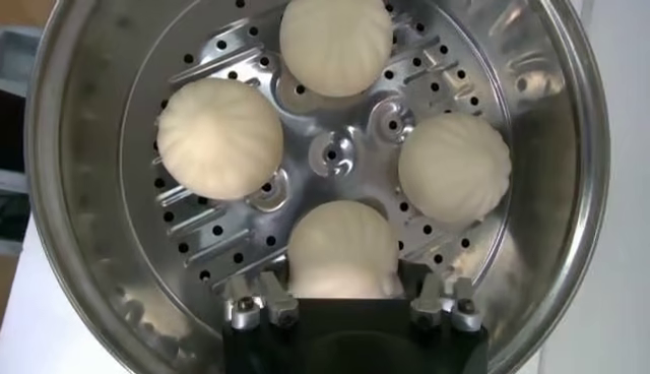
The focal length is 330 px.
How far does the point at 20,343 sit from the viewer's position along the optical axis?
337mm

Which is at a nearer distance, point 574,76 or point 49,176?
point 49,176

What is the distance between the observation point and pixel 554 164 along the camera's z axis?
0.654 ft

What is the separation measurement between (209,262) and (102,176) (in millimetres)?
85

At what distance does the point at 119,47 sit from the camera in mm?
199

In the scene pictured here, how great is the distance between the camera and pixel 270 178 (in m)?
0.212

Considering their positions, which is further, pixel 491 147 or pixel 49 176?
pixel 491 147

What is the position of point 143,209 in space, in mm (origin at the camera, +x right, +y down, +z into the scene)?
(-123, 14, 220)

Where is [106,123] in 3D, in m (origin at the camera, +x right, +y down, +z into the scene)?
(-0.136, -0.040, 0.201)

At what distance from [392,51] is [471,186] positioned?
0.117 m

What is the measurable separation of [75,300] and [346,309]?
12.2 cm

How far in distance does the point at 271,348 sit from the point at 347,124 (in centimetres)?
16.0

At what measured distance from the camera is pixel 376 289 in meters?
0.213

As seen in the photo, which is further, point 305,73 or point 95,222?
point 305,73

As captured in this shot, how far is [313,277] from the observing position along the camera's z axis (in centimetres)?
21.7

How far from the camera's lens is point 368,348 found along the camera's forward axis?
0.131 m

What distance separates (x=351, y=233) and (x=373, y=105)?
94 mm

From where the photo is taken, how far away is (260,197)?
232 mm

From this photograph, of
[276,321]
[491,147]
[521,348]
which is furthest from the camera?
[491,147]

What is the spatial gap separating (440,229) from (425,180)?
49mm

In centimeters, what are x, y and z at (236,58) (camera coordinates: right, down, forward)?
(-6.6, -9.2, 23.5)

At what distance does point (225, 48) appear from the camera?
0.235m

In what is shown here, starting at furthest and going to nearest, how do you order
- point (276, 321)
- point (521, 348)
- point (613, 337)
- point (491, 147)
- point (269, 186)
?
point (613, 337), point (269, 186), point (491, 147), point (521, 348), point (276, 321)
